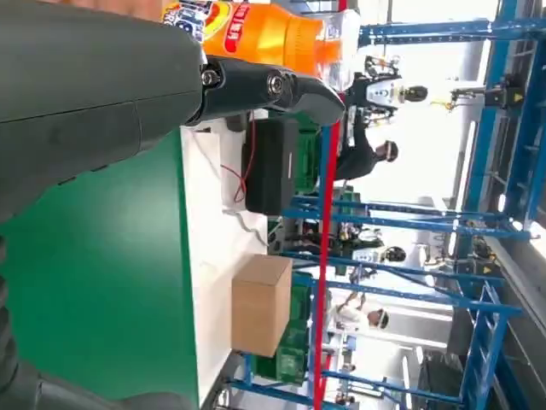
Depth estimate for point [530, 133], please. That's 226.2 cm.
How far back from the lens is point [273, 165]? I'd estimate 95.3 cm.
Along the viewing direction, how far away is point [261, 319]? I'd say 96.7 cm.
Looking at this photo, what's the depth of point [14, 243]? 33.2 cm, roughly.
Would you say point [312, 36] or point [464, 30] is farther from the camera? Point [464, 30] lies farther out.
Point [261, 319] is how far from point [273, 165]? I'd say 40.7 cm.
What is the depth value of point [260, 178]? Its depth is about 96.6 cm.
